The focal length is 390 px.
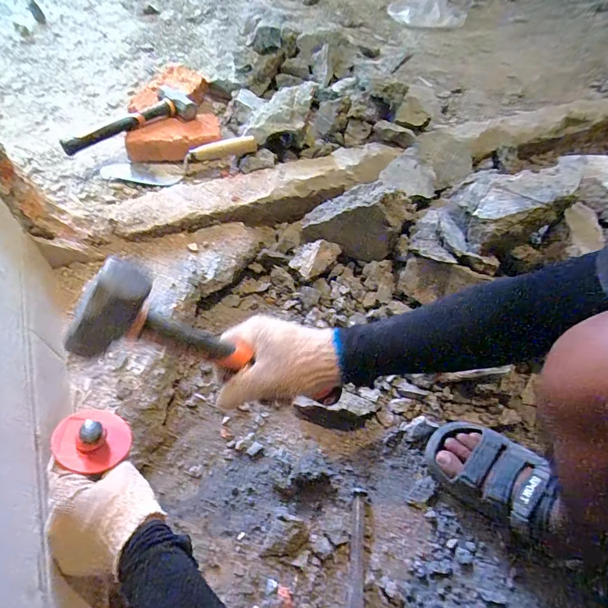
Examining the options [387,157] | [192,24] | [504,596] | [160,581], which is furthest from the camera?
[192,24]

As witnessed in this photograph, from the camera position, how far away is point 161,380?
62.1 centimetres

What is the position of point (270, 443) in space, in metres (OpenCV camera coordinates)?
(-0.054, 0.221, 0.622)

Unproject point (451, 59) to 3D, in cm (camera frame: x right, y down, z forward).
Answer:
(47.2, -78.0, 124.8)

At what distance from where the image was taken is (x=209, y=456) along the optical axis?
0.604 m

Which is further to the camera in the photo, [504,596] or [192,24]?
[192,24]

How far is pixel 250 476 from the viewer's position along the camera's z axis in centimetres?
59.3

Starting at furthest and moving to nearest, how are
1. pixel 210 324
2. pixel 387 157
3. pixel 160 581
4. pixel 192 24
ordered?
pixel 192 24 → pixel 387 157 → pixel 210 324 → pixel 160 581

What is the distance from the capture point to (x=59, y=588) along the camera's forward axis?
0.384 m

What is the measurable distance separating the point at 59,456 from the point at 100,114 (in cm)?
86.0

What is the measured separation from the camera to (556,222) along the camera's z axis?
2.327 feet

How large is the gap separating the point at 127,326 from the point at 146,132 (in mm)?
650

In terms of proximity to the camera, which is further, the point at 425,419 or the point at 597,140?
the point at 597,140

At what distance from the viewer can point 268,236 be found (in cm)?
84.9

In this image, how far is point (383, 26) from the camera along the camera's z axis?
53.17 inches

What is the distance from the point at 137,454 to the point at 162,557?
0.802 ft

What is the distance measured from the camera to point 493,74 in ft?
3.805

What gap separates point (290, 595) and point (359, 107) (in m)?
0.933

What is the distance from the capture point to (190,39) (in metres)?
1.222

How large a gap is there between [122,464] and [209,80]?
95.1 cm

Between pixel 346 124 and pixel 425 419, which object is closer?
pixel 425 419

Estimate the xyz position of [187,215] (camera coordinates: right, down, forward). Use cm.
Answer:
(-22.5, -16.9, 75.1)

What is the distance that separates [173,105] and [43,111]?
0.348 metres
